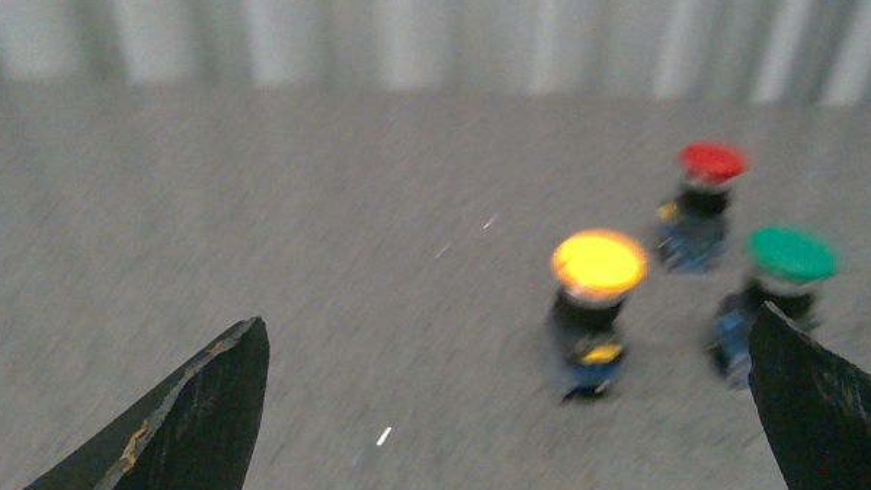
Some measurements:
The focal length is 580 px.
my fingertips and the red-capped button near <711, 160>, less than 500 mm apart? yes
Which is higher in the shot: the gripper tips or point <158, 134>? point <158, 134>
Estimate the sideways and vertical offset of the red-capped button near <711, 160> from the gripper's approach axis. 148 mm right, 75 mm down
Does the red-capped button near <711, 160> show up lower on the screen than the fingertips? no
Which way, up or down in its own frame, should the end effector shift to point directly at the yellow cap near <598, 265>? down
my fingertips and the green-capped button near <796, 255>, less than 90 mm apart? no
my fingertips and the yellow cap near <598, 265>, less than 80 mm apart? no
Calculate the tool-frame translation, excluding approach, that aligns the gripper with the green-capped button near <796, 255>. 151 mm right, 79 mm down
